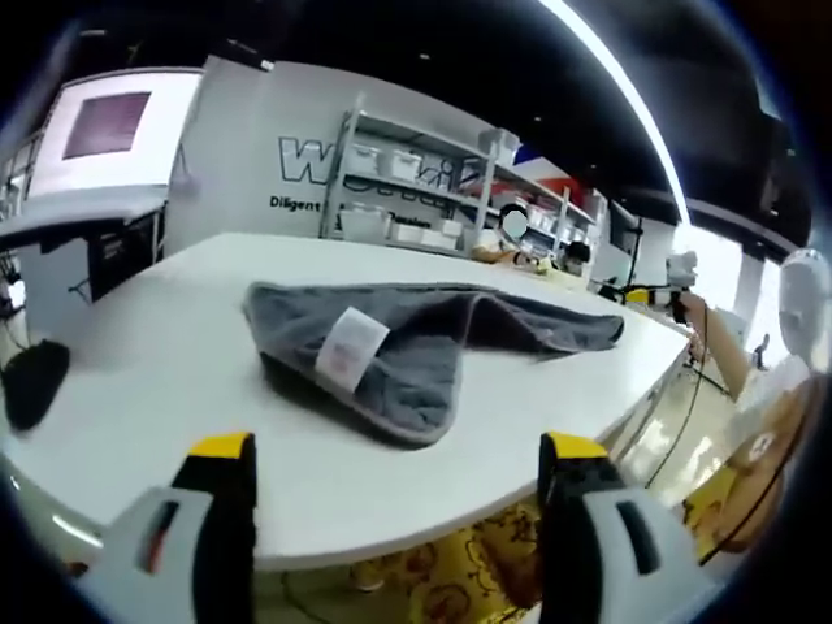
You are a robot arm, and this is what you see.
Question: How wide is the white care label from the gripper's point of view (cm)? No need to be exact. Leave out the unit.
Answer: 3

Question: how far away is the white care label at (354, 341) from the grey towel at (406, 393)
Give it in cm. No need to be exact. Leave out the unit.
Answer: 5

Question: Tell me the actual length of the white care label. Give it in cm. No need to be exact. Leave out the unit.
Answer: 5

